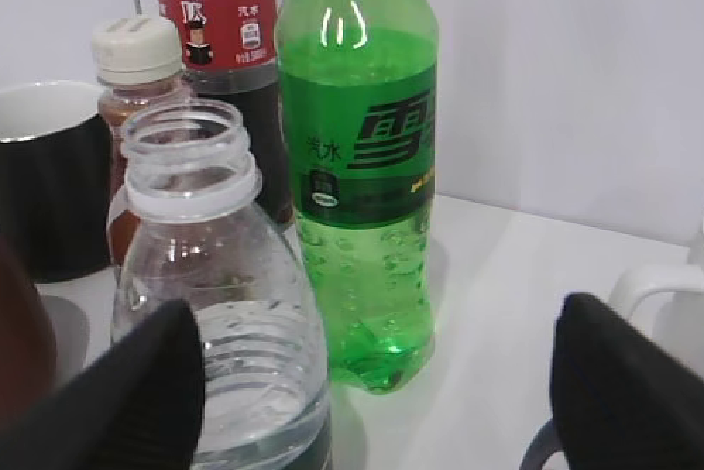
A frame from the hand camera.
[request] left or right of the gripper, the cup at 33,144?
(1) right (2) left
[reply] (2)
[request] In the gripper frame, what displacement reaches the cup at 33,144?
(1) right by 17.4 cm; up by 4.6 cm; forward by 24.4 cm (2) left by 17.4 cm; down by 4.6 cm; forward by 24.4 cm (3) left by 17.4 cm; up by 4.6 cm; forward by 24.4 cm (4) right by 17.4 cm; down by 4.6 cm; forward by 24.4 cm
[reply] (2)
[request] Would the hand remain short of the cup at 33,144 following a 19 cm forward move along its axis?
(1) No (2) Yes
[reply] (2)
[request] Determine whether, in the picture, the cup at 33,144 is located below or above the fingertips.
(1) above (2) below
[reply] (1)
